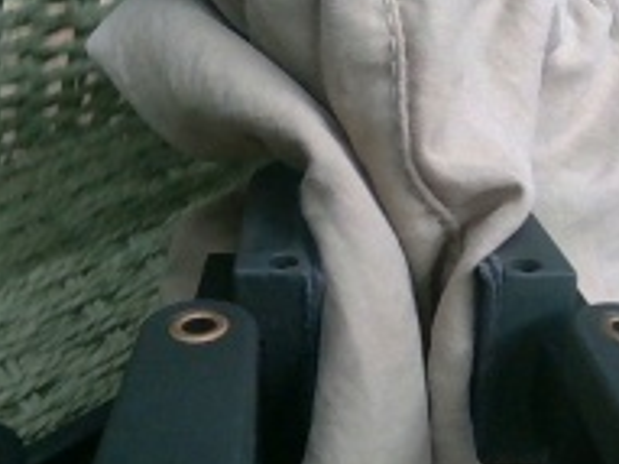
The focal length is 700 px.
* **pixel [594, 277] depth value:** 12 cm.
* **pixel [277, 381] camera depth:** 8 cm.
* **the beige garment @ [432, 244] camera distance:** 9 cm.
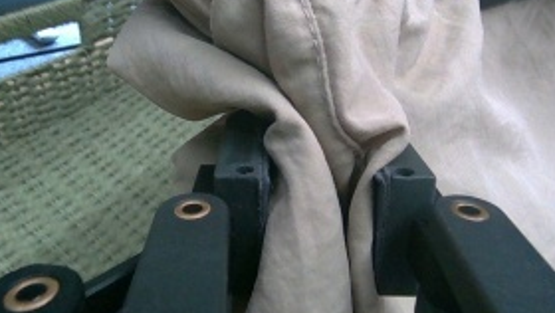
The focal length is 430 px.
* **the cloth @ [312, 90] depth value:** 8 cm.
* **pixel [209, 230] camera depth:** 7 cm.
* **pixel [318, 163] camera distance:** 8 cm.
